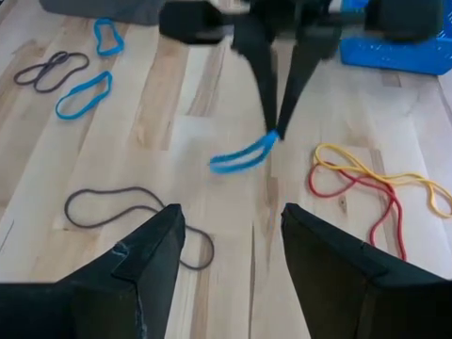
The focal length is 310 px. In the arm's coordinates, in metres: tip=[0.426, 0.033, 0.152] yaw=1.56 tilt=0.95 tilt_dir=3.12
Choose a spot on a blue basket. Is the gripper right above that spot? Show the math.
Blue basket: pixel (432, 56)
Going straight down, the gripper lands at: (219, 302)
Offset right in the picture ≈ 0.247 m
Offset up in the picture ≈ 0.257 m
Picture right, in the arm's axes = (cos(yaw), sin(yaw)) = (cos(1.56), sin(1.56)) = (0.011, 1.000)
Picture up, in the arm's axes = (-sin(yaw), cos(yaw)) = (-1.000, 0.011)
Move = offset right × picture right + offset up × picture up = 0.247 × (0.011, 1.000) + 0.257 × (-1.000, 0.011) = (-0.254, 0.250) m
New position = tip + move = (0.426, 0.033) + (-0.254, 0.250) = (0.172, 0.283) m
Length of the move = √((-0.254)² + 0.250²) = 0.356 m
Lined up (within 0.02 m)? 0.356 ≥ 0.02, so no
